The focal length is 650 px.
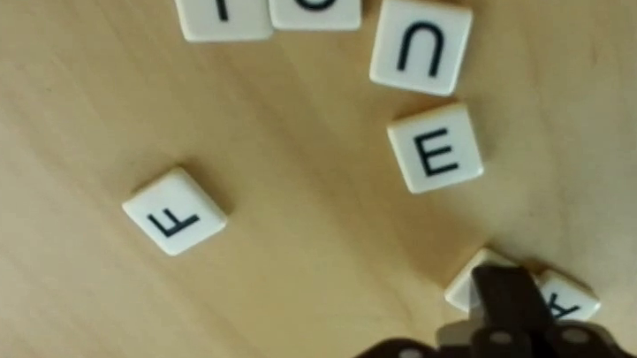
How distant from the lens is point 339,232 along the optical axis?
0.542 feet

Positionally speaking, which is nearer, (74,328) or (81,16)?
(81,16)

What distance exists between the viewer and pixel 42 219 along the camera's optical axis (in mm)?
172

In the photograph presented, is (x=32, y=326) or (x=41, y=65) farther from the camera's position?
(x=32, y=326)

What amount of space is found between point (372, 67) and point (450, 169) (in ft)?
0.10

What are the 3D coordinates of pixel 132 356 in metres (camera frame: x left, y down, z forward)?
(0.054, 0.053, 0.194)

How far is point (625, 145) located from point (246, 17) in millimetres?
89

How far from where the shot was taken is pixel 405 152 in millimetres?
148

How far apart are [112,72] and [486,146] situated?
8.5 cm

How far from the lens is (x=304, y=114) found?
150 mm

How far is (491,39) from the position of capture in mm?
137

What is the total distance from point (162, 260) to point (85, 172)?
0.03 m

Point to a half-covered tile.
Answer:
[465,285]

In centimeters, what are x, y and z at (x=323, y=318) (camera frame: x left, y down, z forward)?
(-0.2, 3.9, 18.0)

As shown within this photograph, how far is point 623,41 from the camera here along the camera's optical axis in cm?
13.4

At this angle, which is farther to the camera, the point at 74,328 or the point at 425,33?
the point at 74,328

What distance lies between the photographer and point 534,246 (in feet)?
0.53

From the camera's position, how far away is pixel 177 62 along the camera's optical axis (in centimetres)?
14.8
